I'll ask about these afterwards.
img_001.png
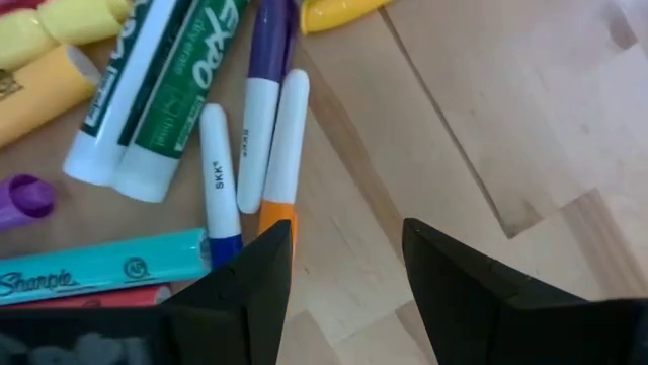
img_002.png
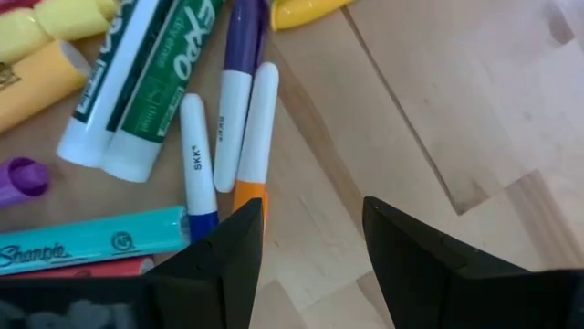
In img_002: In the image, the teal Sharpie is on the left.
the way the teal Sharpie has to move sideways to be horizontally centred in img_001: right.
